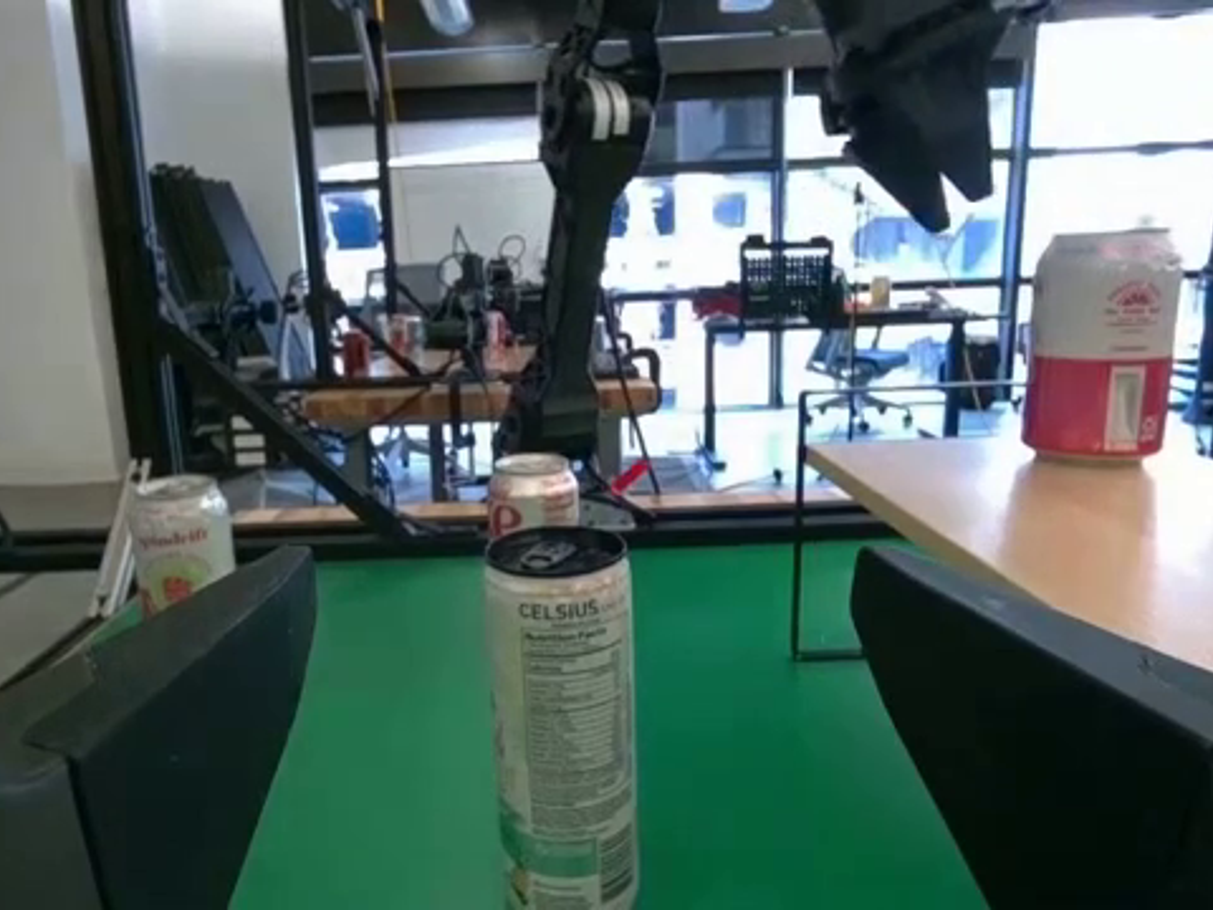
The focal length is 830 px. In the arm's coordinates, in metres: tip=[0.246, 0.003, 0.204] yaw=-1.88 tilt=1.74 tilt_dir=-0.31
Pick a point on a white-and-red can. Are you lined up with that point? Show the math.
White-and-red can: pixel (1105, 274)
Where the gripper would land if lowered straight down: below the image
Gap right in the image ≈ 0.274 m
Gap up in the image ≈ 0.308 m
Image right, in the arm's axes = (cos(yaw), sin(yaw)) = (cos(-1.88), sin(-1.88)) = (-0.304, -0.953)
Image up, in the arm's axes = (-sin(yaw), cos(yaw)) = (0.953, -0.304)
Move = gap right × image right + gap up × image up = 0.274 × (-0.304, -0.953) + 0.308 × (0.953, -0.304) = (0.210, -0.355) m
Target = tip + move = (0.246, 0.003) + (0.210, -0.355) = (0.456, -0.352) m
Length of the move = √(0.210² + (-0.355)²) = 0.412 m
Lined up (within 0.02 m)? 0.412 ≥ 0.02, so no
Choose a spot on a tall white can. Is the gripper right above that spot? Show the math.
Tall white can: pixel (557, 567)
Where the gripper would land if lowered straight down: below the image
Gap right in the image ≈ -0.003 m
Gap up in the image ≈ 0.160 m
Image right, in the arm's axes = (cos(yaw), sin(yaw)) = (cos(-1.88), sin(-1.88)) = (-0.304, -0.953)
Image up, in the arm's axes = (-sin(yaw), cos(yaw)) = (0.953, -0.304)
Move = gap right × image right + gap up × image up = -0.003 × (-0.304, -0.953) + 0.160 × (0.953, -0.304) = (0.153, -0.046) m
Target = tip + move = (0.246, 0.003) + (0.153, -0.046) = (0.399, -0.043) m
Length of the move = √(0.153² + (-0.046)²) = 0.160 m
Lined up (within 0.02 m)? 0.160 ≥ 0.02, so no
